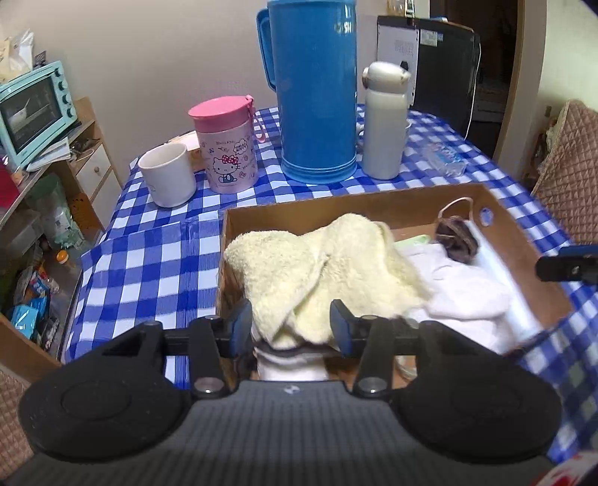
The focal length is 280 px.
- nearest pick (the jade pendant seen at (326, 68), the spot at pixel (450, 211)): Not in frame.
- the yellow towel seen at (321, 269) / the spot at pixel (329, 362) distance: 8.5 cm.
